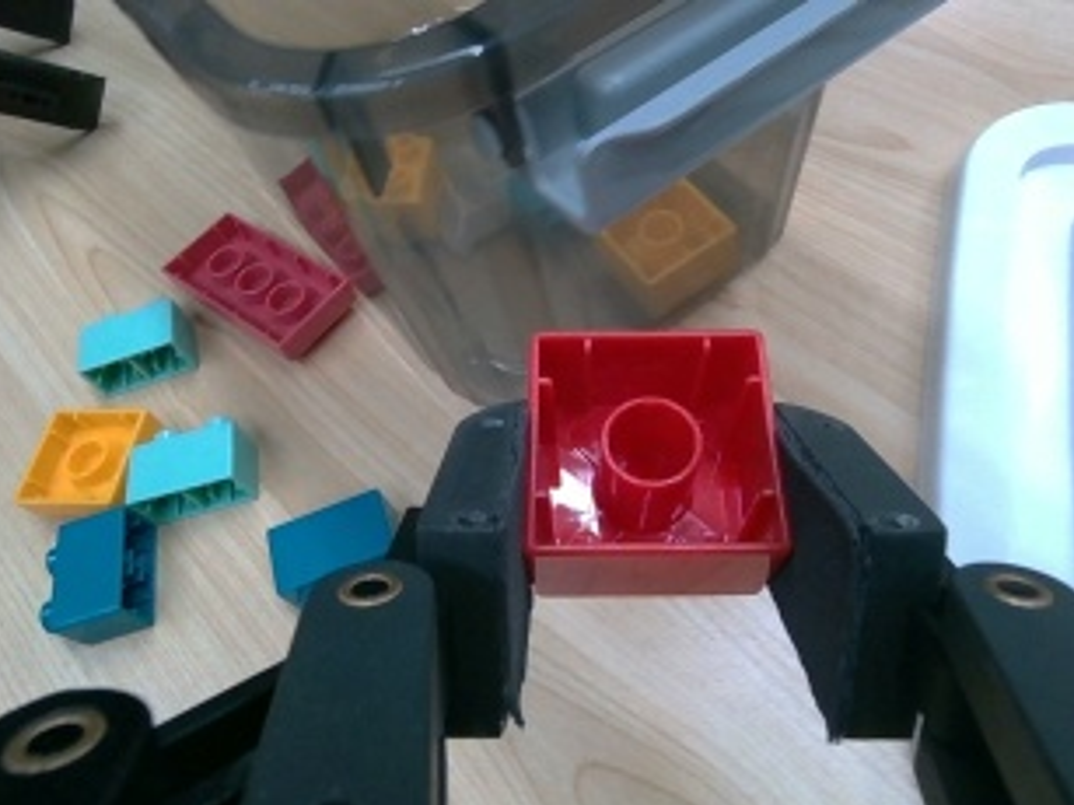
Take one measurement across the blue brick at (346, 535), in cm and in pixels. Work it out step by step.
Physical size: about 3.2 cm
Edges: (273, 572), (389, 514)
Size in the image = sqrt((389 - 273)^2 + (572 - 514)^2) = 130 px
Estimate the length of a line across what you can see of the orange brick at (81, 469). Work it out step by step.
Physical size: about 3.4 cm
Edges: (59, 516), (112, 409)
Size in the image = sqrt((112 - 59)^2 + (516 - 409)^2) = 119 px
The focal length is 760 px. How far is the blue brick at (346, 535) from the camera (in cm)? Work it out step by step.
Distance from the camera = focal length * physical size / size in the image = 760 * 3.2 / 130 = 18.7 cm
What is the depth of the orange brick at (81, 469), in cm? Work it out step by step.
Distance from the camera = focal length * physical size / size in the image = 760 * 3.4 / 119 = 21.7 cm
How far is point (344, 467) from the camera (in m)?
0.225
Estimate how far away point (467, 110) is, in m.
0.111
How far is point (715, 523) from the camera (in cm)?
9.6
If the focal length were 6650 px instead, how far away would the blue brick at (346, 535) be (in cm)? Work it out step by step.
Distance from the camera = focal length * physical size / size in the image = 6650 * 3.2 / 130 = 163.7 cm
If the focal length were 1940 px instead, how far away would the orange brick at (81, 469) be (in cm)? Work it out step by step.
Distance from the camera = focal length * physical size / size in the image = 1940 * 3.4 / 119 = 55.4 cm
